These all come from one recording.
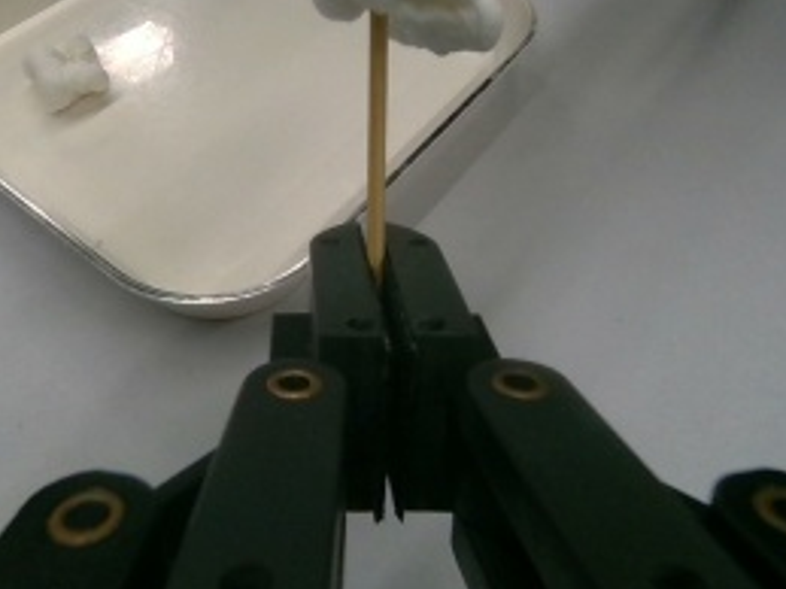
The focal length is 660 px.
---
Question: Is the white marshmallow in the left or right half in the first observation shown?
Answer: Left

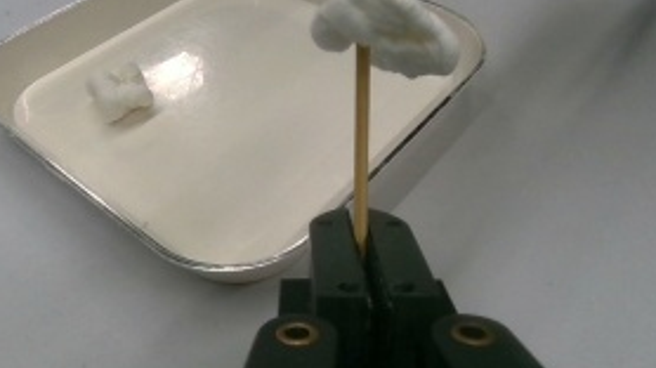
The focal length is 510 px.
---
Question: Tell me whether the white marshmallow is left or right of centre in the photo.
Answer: Left

